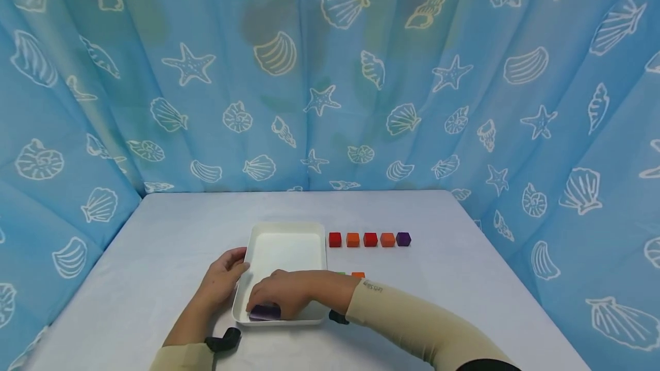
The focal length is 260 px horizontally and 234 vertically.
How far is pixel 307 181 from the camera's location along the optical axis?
2.703 ft

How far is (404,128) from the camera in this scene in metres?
0.71

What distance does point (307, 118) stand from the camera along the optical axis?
0.67 metres

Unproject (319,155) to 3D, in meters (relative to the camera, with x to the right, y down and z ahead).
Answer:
(-0.013, -0.101, 0.765)

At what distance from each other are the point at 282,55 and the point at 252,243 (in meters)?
0.49

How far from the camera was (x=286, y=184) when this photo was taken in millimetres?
827

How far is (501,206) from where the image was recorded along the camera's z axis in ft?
2.50

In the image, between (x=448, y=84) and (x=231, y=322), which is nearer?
(x=231, y=322)

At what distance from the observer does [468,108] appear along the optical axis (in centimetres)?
70.6

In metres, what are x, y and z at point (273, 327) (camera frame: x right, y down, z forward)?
(-0.097, 0.297, 0.487)

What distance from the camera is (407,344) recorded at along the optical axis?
0.37 meters

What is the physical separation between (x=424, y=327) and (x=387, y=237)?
0.34 meters

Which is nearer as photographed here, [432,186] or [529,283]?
[529,283]

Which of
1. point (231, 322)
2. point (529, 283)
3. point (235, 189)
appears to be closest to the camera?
point (231, 322)

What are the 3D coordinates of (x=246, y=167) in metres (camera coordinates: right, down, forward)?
(-0.231, -0.061, 0.756)

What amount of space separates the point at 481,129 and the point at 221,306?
85.3 centimetres

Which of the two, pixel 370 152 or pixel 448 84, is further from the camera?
pixel 370 152

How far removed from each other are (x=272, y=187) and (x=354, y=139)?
0.31m

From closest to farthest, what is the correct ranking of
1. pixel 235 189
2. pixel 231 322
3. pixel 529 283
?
pixel 231 322
pixel 529 283
pixel 235 189

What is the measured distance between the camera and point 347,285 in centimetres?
43.0

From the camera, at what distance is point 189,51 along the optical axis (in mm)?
528

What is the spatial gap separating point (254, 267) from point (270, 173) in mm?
312

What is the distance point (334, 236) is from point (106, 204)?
1.855ft
